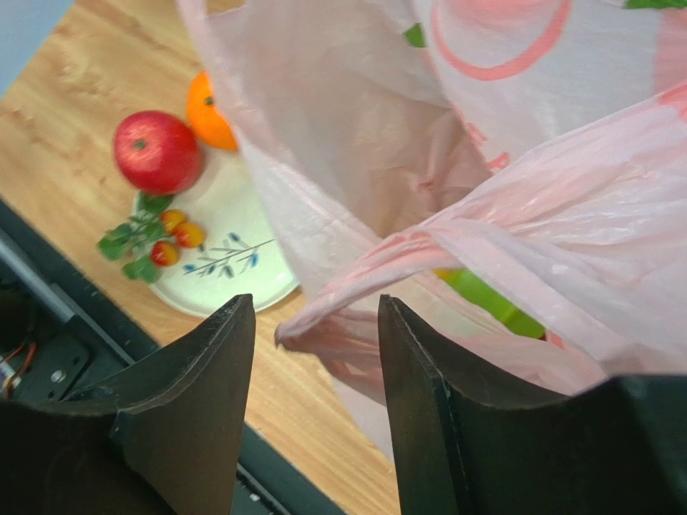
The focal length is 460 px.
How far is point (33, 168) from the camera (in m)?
0.533
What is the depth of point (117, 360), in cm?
44.3
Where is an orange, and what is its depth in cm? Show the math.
Position in the image: (209, 124)
Opposite edges: (191, 83), (219, 148)
Apparent span = √((219 - 191)² + (148 - 83)²) = 71 px
Physical span ≈ 6.0 cm
Depth = focal length × physical span / apparent span = 460 × 6.0 / 71 = 38.9 cm
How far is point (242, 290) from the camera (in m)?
0.416
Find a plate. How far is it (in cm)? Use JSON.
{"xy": [237, 265], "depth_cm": 42.3}
